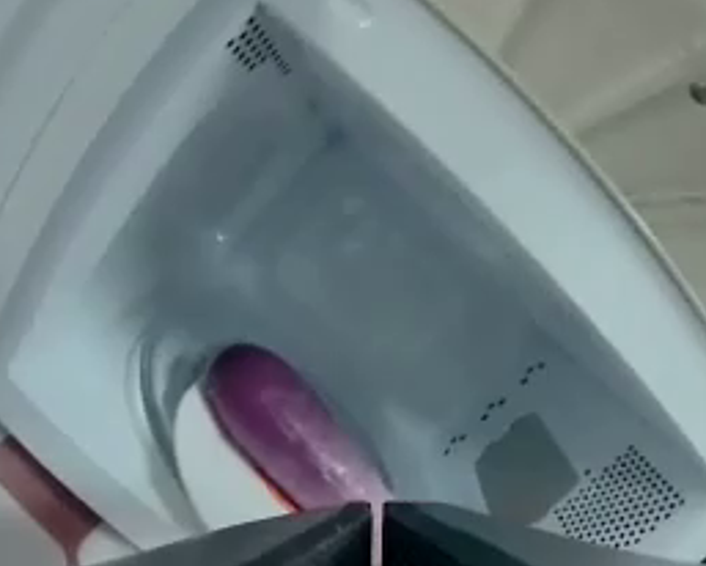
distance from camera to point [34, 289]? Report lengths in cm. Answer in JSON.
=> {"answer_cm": 13.7}
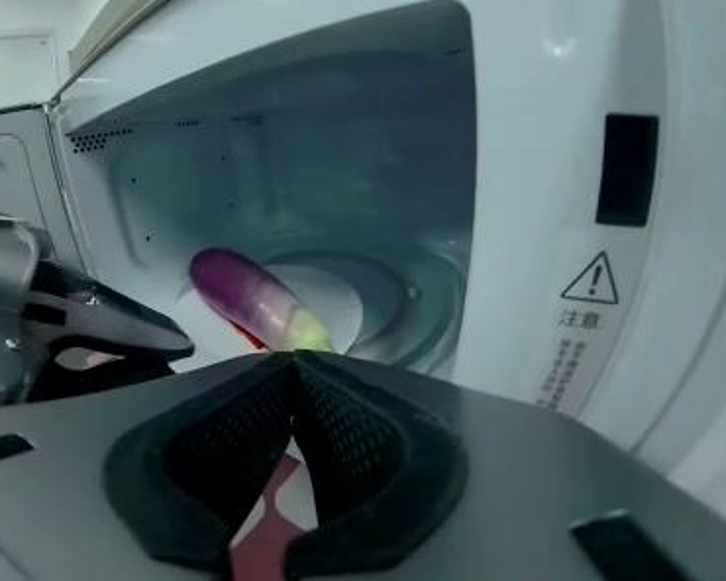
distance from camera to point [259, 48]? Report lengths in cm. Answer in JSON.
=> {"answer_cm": 6.2}
